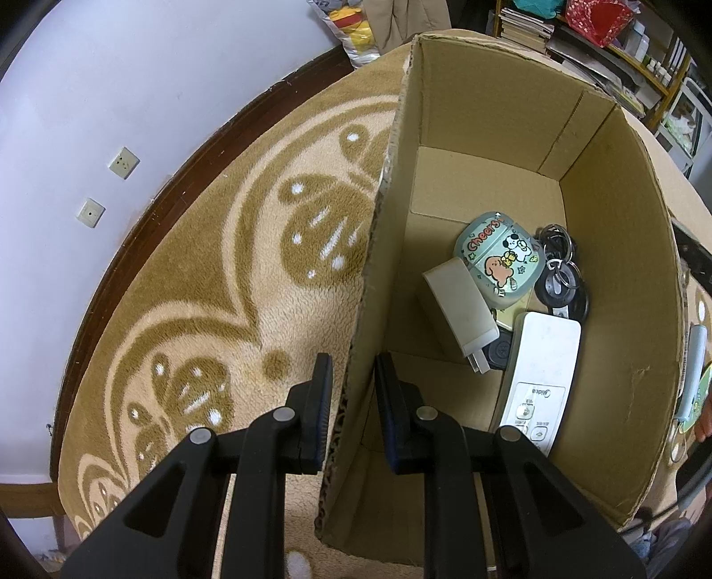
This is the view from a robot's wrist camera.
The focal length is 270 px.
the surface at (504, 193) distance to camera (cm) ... 18.3
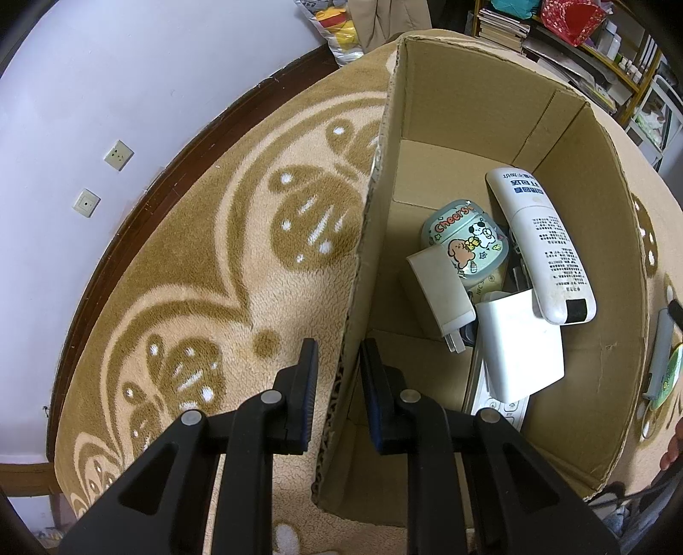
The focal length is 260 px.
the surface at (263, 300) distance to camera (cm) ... 20.4
